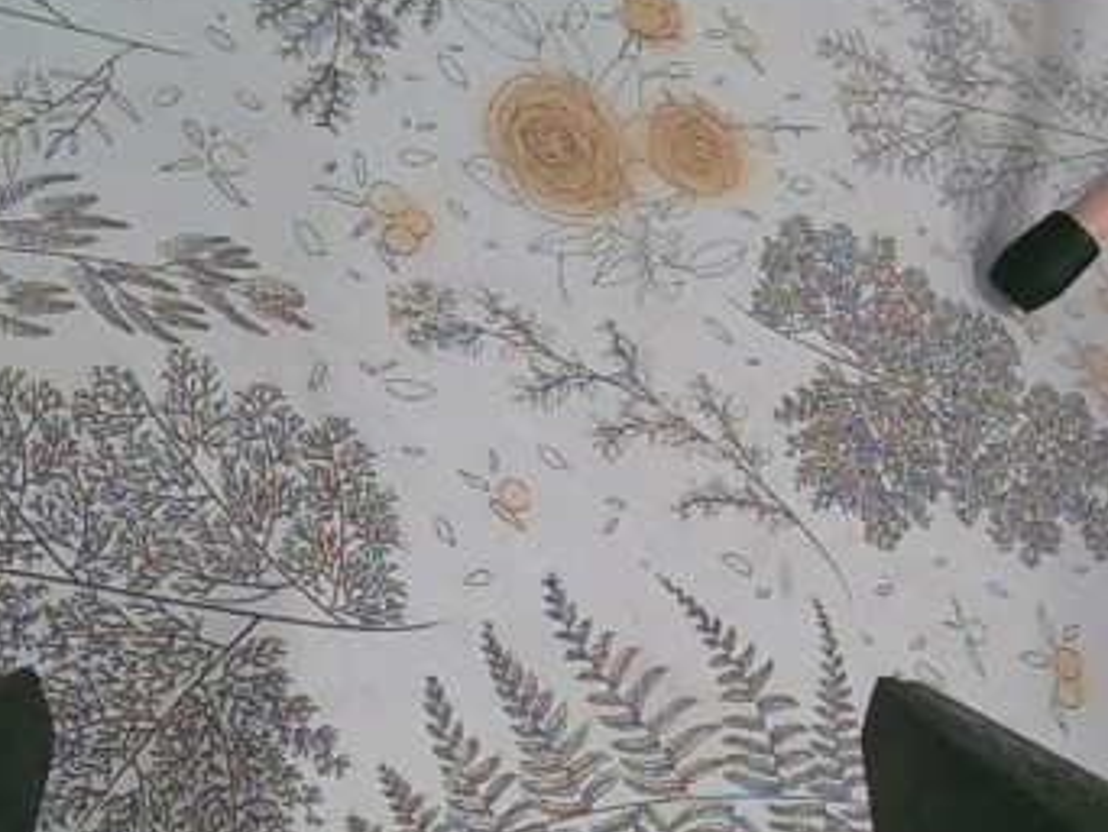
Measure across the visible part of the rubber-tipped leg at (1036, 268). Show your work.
Actual size ≈ 2.6 cm
Edges: (1008, 297), (1081, 223)
Size in pixels = √((1081 - 1008)² + (297 - 223)²) = 104 px
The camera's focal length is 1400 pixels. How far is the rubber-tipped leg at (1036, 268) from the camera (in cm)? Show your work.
Distance from the camera = focal length × actual size / size in pixels = 1400 × 2.6 / 104 = 35.0 cm
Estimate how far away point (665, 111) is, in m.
0.36
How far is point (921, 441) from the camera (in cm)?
36.3
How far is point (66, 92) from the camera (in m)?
0.29
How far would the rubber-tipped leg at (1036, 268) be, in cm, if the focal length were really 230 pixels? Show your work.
Distance from the camera = focal length × actual size / size in pixels = 230 × 2.6 / 104 = 5.8 cm
